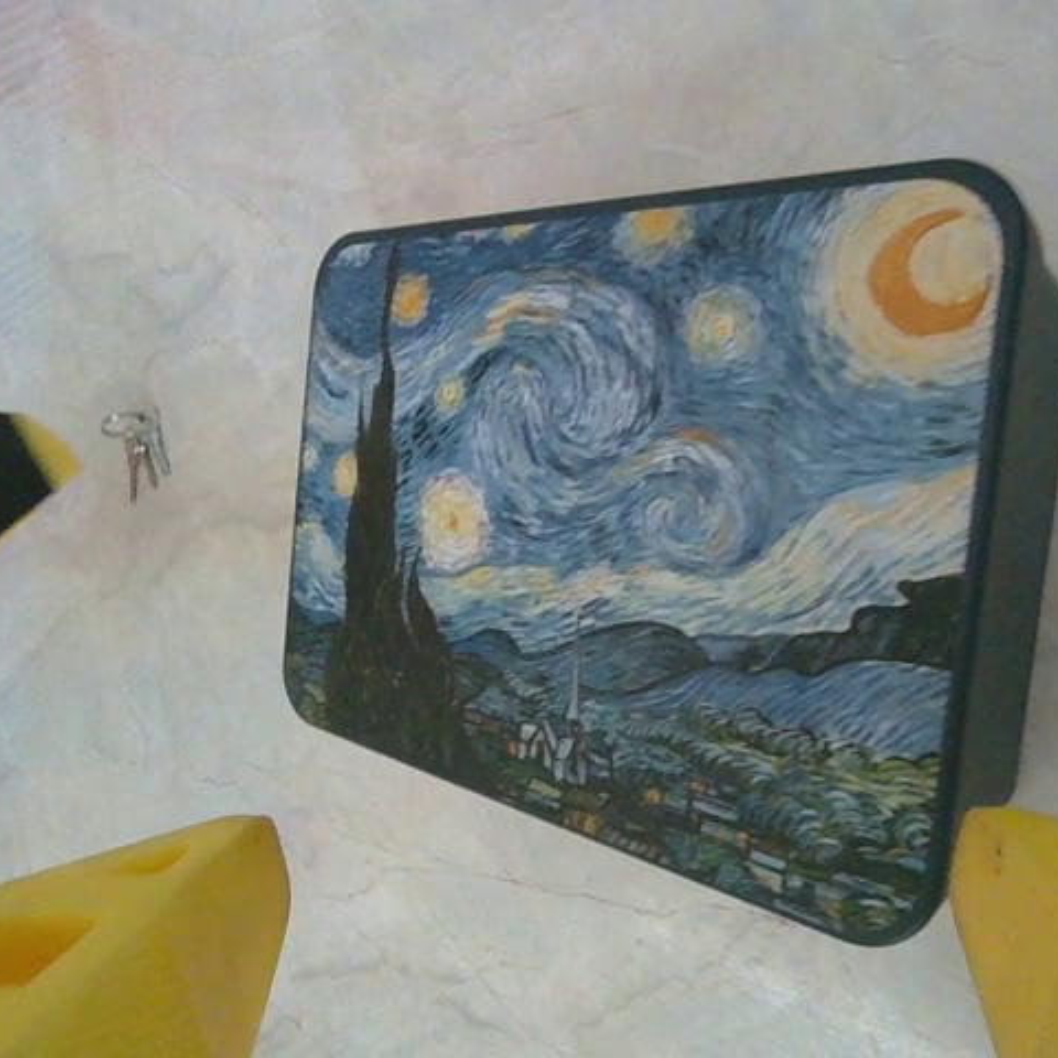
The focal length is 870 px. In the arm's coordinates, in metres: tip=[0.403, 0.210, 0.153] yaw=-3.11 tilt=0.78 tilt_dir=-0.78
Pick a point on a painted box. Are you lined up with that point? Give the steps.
Painted box: at (657, 530)
Going straight down, the gripper lands at: (830, 762)
Offset right in the image ≈ -0.032 m
Offset up in the image ≈ 0.041 m
Image right, in the arm's axes = (cos(yaw), sin(yaw)) = (cos(-3.11), sin(-3.11)) = (-1.000, -0.032)
Image up, in the arm's axes = (-sin(yaw), cos(yaw)) = (0.032, -1.000)
Move = offset right × image right + offset up × image up = -0.032 × (-1.000, -0.032) + 0.041 × (0.032, -1.000) = (0.033, -0.040) m
New position = tip + move = (0.403, 0.210) + (0.033, -0.040) = (0.436, 0.170) m
Distance to move = √(0.033² + (-0.040)²) = 0.052 m
Lined up (within 0.02 m)? 0.052 ≥ 0.02, so no
